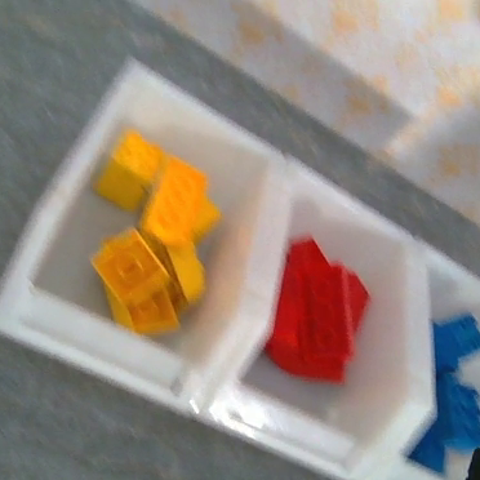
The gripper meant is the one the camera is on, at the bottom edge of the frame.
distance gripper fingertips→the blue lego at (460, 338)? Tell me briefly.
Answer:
About 32.9 centimetres from the blue lego at (460, 338).
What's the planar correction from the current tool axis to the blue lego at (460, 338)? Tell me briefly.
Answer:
Go 17.8 centimetres right and 12.1 centimetres down.
